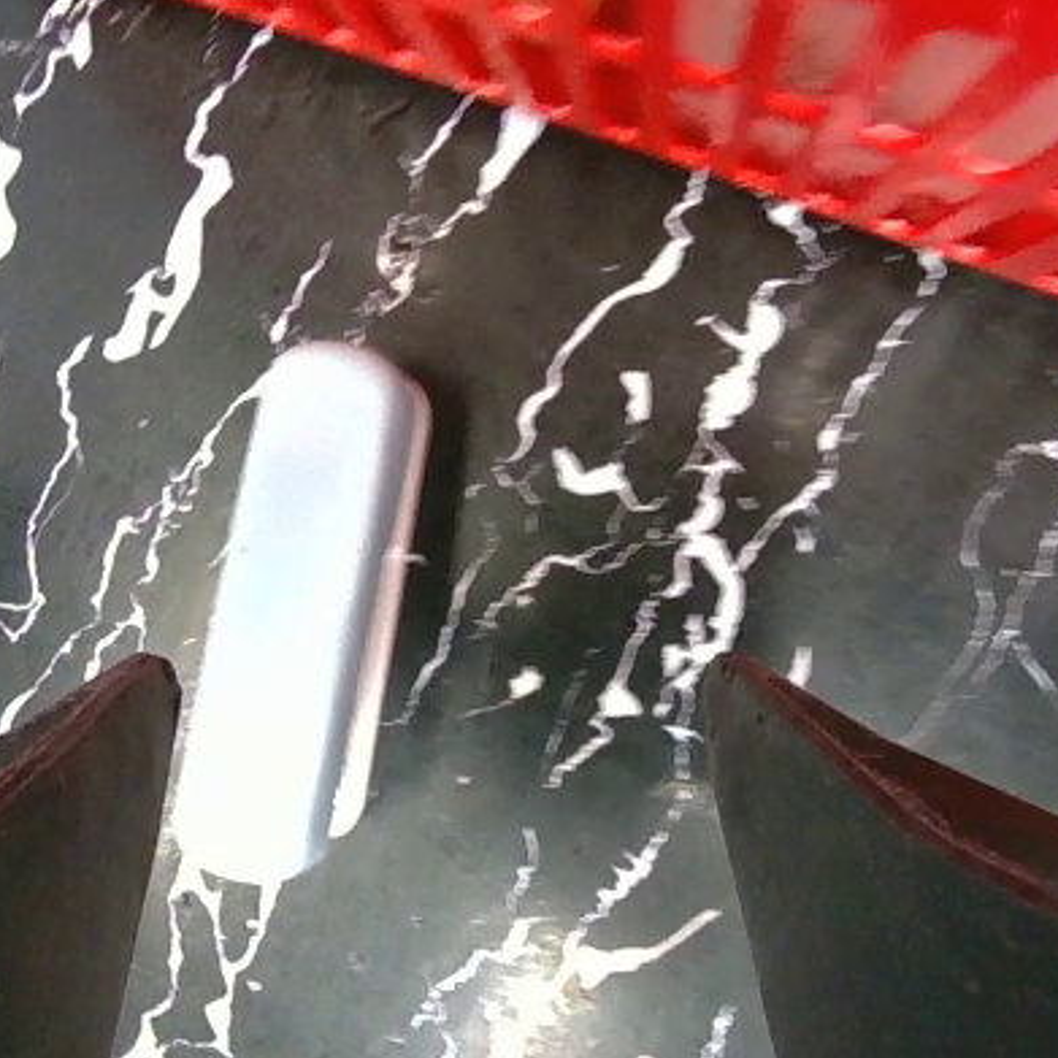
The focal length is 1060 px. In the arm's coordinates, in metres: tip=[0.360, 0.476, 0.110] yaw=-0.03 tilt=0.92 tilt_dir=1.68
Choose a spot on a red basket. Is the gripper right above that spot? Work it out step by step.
Red basket: pixel (1043, 85)
Going straight down, the gripper lands at: (516, 652)
Offset right in the image ≈ 0.076 m
Offset up in the image ≈ 0.073 m
Image right, in the arm's axes = (cos(yaw), sin(yaw)) = (cos(-0.03), sin(-0.03)) = (1.000, -0.030)
Image up, in the arm's axes = (-sin(yaw), cos(yaw)) = (0.030, 1.000)
Move = offset right * image right + offset up * image up = 0.076 * (1.000, -0.030) + 0.073 * (0.030, 1.000) = (0.078, 0.071) m
New position = tip + move = (0.360, 0.476) + (0.078, 0.071) = (0.438, 0.547) m
Length of the move = sqrt(0.078^2 + 0.071^2) = 0.105 m
Lined up (within 0.02 m)? 0.105 >= 0.02, so no
